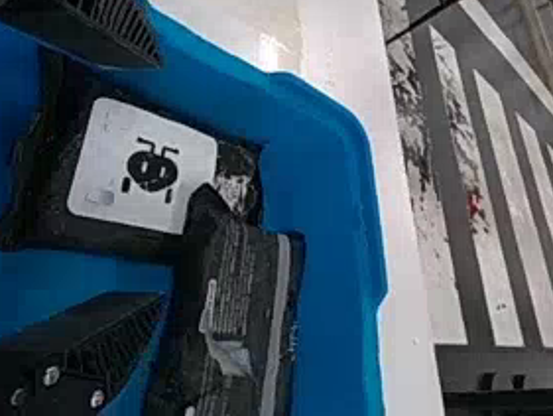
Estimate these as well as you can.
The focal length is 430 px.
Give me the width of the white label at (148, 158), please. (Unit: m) 0.058 metres
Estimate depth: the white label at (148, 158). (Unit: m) 0.209 metres
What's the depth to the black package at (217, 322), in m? 0.203 metres
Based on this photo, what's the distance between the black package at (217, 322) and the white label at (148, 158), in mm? 86 millimetres
